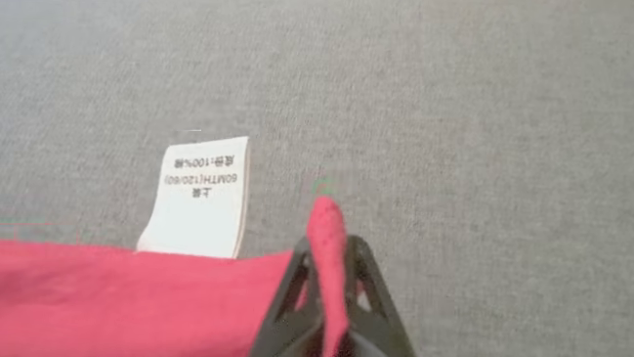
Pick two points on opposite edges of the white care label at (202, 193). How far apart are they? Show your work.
Real size ≈ 3.9 cm
Edge pixels: (156, 190), (244, 197)
Size in pixels = √((244 - 156)² + (197 - 190)²) = 88 px
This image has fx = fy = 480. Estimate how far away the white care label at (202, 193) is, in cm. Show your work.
Distance from the camera = focal length × real size / size in pixels = 480 × 3.9 / 88 = 21.3 cm
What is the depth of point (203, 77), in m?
0.25
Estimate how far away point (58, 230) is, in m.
0.20
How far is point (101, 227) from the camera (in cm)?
20.1
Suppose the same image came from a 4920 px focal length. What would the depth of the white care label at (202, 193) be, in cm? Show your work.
Distance from the camera = focal length × real size / size in pixels = 4920 × 3.9 / 88 = 218.0 cm
